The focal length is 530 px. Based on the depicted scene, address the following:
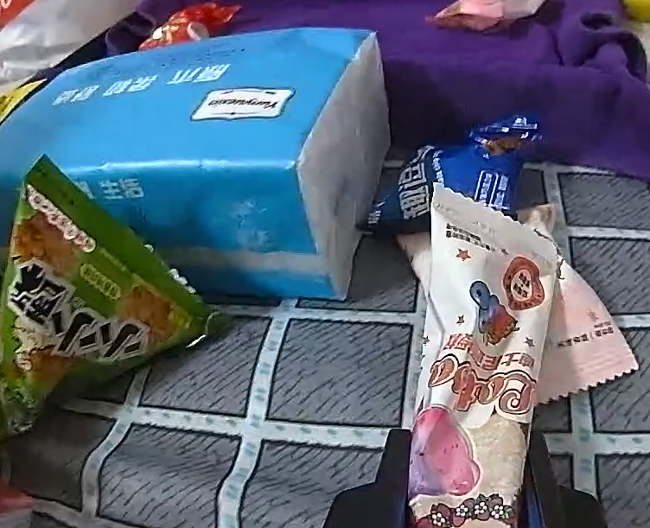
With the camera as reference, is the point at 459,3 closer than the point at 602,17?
No

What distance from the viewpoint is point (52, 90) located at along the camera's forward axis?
0.194 meters

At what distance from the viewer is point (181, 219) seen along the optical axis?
0.147 metres

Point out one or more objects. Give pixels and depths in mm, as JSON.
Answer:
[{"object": "pink bear", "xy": [486, 312], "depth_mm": 107}, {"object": "green bag", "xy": [83, 293], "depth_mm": 134}, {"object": "purple towel", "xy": [542, 68], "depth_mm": 176}, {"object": "blue tissue pack", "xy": [195, 138], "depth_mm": 137}]

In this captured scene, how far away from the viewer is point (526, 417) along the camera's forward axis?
9.6 centimetres

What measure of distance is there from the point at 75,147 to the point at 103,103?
0.023m

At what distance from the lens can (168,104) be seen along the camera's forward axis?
0.152 meters

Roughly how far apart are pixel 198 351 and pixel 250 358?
1.8 cm

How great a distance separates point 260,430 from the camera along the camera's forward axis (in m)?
0.136

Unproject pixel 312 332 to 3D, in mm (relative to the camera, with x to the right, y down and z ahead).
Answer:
(-4, 20, 155)

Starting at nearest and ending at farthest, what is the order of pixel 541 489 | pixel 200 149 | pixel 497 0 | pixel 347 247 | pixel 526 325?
pixel 541 489
pixel 526 325
pixel 200 149
pixel 347 247
pixel 497 0

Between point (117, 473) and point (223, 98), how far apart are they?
0.107 m

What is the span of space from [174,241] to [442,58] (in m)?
0.117

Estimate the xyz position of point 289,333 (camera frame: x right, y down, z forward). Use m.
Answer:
(-0.010, 0.020, 0.156)

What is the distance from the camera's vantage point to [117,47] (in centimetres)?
34.3

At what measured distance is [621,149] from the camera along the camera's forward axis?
0.178 meters

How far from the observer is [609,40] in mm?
190

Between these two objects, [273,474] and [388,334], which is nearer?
[273,474]
